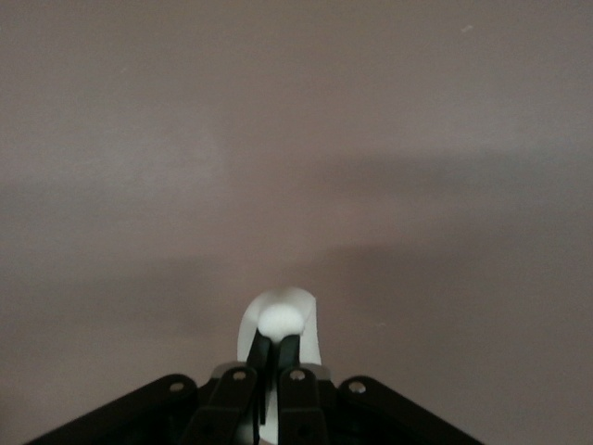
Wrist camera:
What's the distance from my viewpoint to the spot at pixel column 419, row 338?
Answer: about 12.0in
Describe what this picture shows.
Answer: A black gripper with its jaws close together is at the bottom, with a rounded white object at its tips, in front of a plain brownish-grey surface.
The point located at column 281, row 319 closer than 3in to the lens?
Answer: no
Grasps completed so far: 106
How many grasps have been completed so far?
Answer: 106 grasps
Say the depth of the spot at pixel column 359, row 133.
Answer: about 11.0in
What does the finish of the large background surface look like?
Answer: Mostly plain with faint blurry reflections
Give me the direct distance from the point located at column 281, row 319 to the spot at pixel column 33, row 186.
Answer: about 9.7in
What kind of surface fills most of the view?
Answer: A smooth, plain brownish-grey surface fills most of the view.
